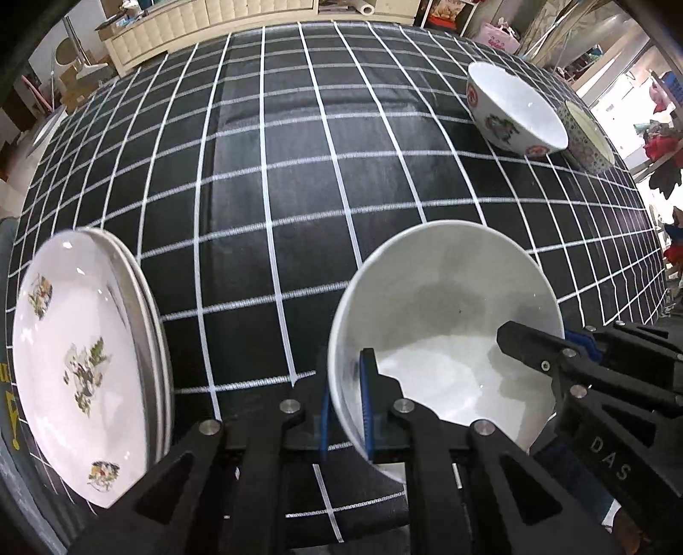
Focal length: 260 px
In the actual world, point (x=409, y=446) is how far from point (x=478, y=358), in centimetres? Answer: Approximately 9 centimetres.
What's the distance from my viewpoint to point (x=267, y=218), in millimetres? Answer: Approximately 158 millimetres.
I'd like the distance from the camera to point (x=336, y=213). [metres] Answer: Approximately 0.16 metres.
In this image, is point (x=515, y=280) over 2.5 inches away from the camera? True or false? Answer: True.
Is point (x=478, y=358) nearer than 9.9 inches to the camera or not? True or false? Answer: True.
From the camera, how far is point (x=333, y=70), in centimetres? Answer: Approximately 20 centimetres.
